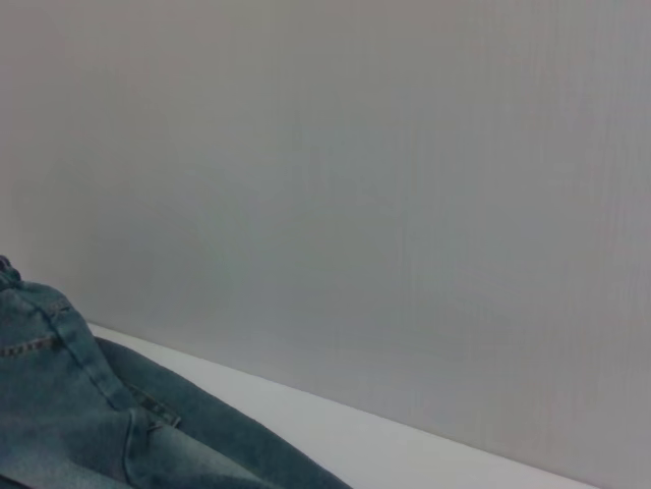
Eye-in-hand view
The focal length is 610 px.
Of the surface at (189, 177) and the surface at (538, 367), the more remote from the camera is the surface at (189, 177).
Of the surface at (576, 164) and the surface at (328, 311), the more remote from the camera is the surface at (328, 311).
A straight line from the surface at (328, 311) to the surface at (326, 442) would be 88 mm long.
